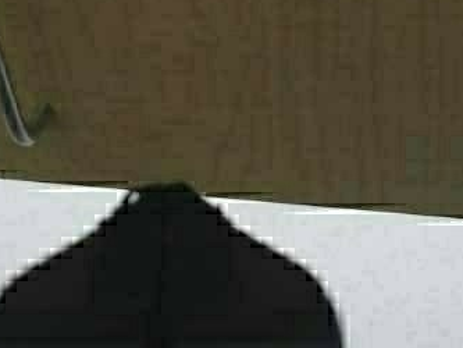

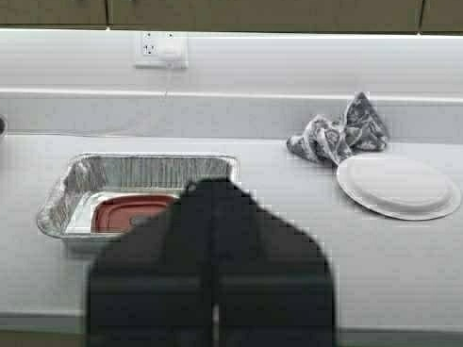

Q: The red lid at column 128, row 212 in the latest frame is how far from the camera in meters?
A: Approximately 0.932 m.
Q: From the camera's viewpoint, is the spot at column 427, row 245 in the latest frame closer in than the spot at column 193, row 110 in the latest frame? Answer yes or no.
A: Yes.
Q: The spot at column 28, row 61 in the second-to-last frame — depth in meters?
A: Approximately 0.333 m.
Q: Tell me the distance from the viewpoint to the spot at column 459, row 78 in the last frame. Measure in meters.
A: Approximately 1.107 m.
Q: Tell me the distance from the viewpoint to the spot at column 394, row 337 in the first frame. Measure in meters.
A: Approximately 0.676 m.
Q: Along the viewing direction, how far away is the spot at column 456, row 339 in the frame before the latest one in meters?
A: Approximately 0.672 m.
